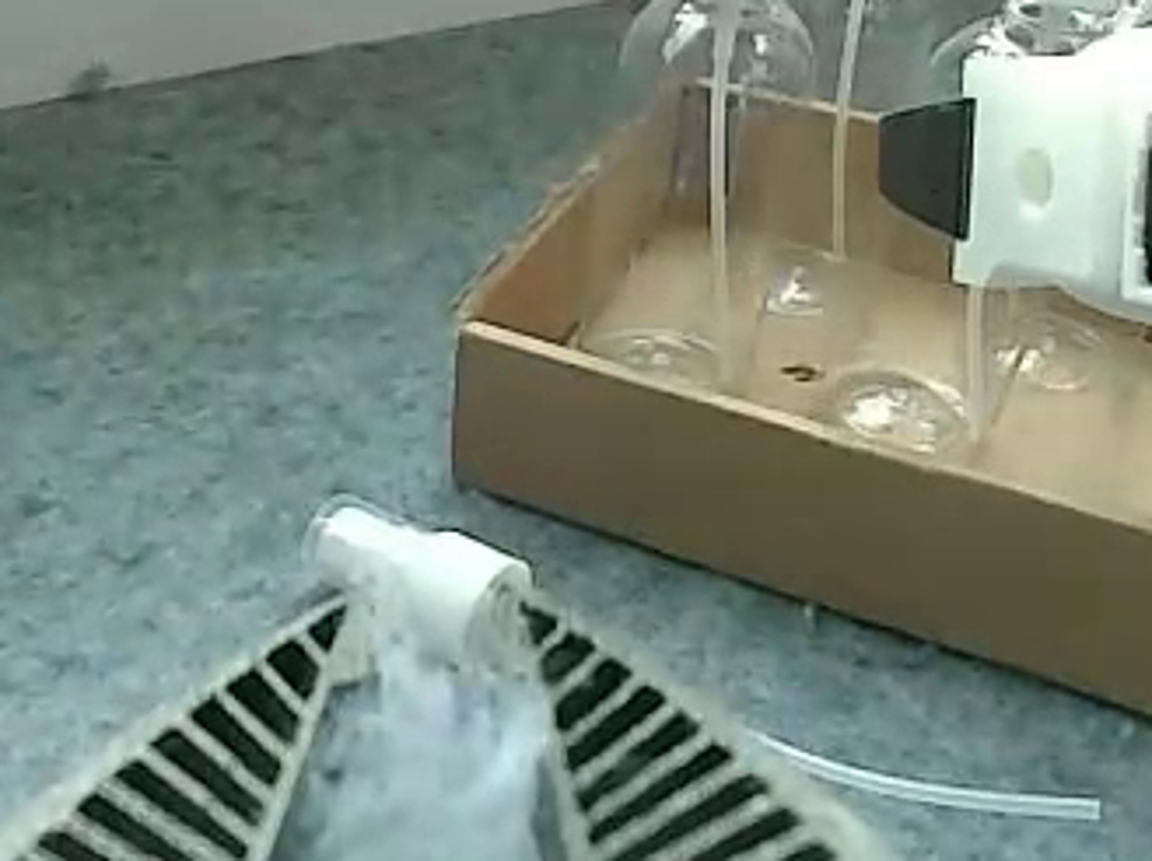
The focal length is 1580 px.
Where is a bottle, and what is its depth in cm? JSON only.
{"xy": [716, 54], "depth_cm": 32.4}
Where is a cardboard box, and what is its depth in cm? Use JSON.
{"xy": [1073, 547], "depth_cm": 28.6}
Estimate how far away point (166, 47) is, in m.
0.501
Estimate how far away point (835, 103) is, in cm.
37.1
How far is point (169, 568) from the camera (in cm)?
31.4
